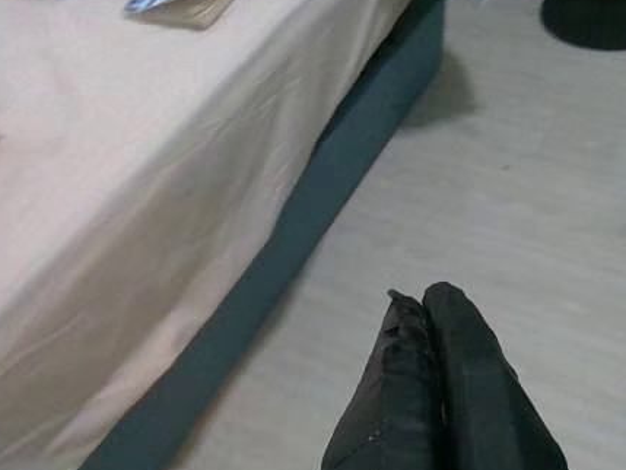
### In this image, which is closer: the surface at (94, 429) or the surface at (257, 415)?
The surface at (94, 429).

### What distance separates the surface at (57, 450) from the camera?
Around 27.0 inches.

### Kindly provide the distance between the surface at (57, 450) and the surface at (94, 429).
Around 1.8 inches.

### Depth estimate for the surface at (145, 133), please.
Around 28.9 inches.

